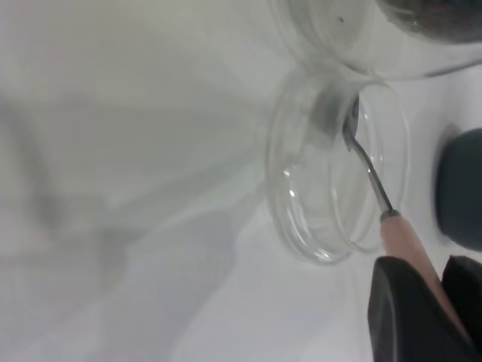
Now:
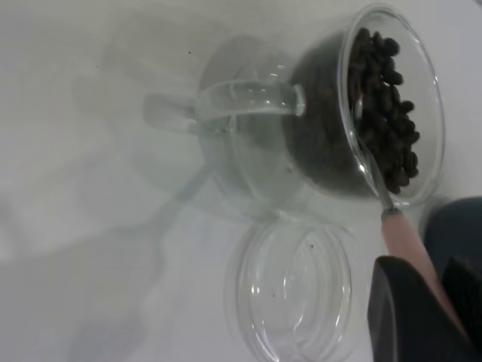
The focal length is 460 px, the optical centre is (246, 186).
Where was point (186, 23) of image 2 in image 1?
out of view
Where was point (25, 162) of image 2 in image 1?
out of view
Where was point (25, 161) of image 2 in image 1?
out of view
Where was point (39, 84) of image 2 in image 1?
out of view
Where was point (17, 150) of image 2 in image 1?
out of view
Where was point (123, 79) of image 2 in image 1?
out of view
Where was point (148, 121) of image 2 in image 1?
out of view
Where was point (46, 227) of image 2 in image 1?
out of view
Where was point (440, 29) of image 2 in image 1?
out of view
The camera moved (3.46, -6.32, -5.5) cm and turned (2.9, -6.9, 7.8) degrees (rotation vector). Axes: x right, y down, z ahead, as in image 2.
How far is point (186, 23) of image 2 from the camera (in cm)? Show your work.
Match in image 1: out of view, so can't triangulate
Depth ≈ 24.1 cm
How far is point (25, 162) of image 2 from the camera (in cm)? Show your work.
Match in image 1: out of view, so can't triangulate
Depth ≈ 18.0 cm
